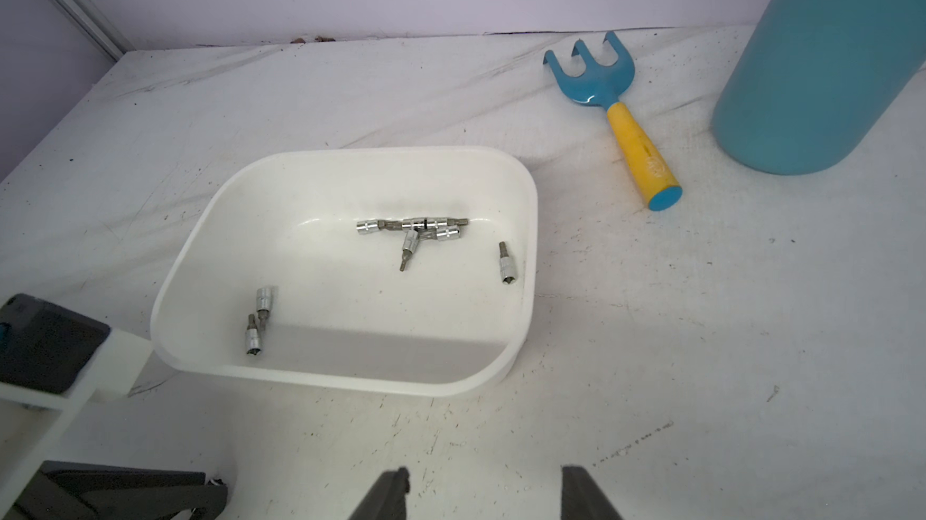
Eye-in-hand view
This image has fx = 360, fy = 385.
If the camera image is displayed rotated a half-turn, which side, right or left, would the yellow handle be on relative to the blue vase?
right
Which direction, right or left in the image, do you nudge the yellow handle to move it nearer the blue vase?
right
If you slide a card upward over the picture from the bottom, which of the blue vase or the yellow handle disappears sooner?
the yellow handle
